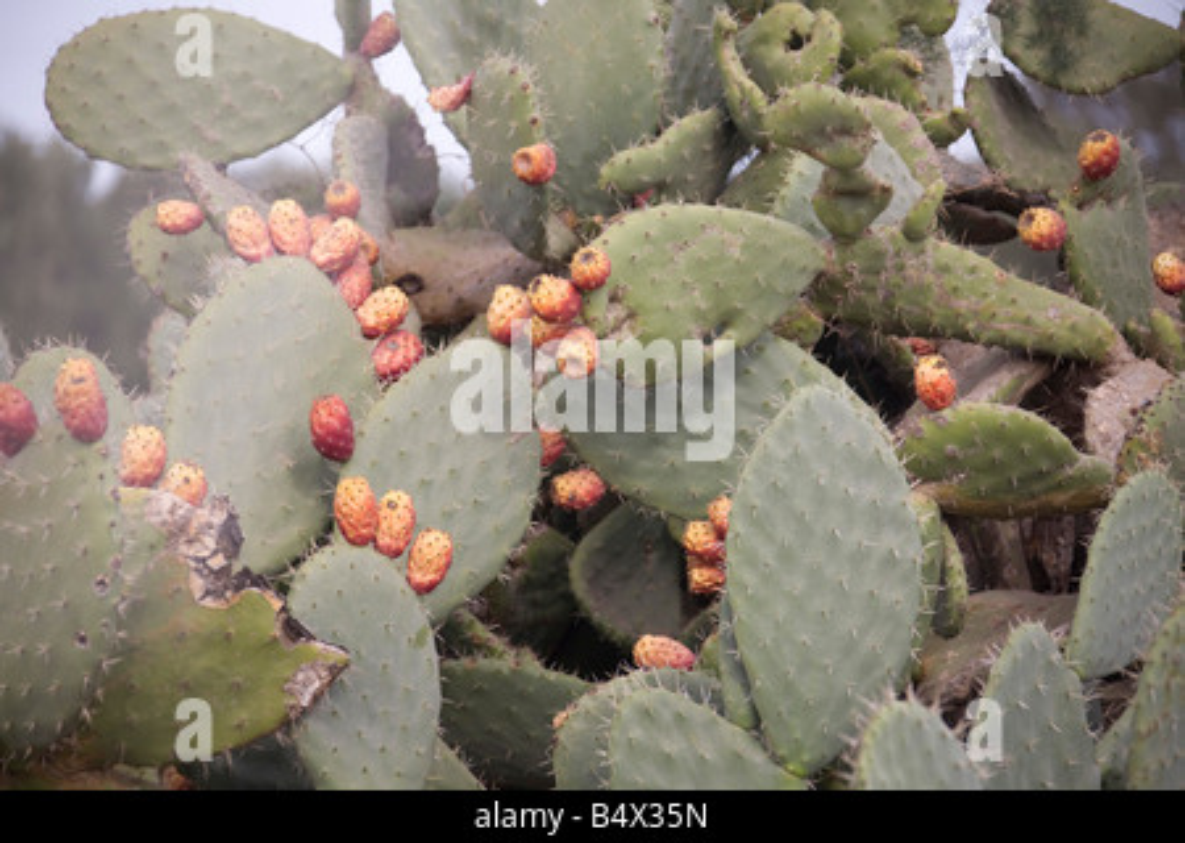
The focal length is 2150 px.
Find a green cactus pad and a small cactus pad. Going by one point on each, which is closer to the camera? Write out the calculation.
Green cactus pad: at (822, 572), depth ≈ 166.4 cm
Small cactus pad: at (188, 88), depth ≈ 236.7 cm
Depths: 166.4 < 236.7
Closer to the camera: green cactus pad
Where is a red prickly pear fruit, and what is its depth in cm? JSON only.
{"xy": [80, 401], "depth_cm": 167.0}
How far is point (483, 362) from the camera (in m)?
1.94
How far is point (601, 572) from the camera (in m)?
2.13
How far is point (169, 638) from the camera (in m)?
1.66
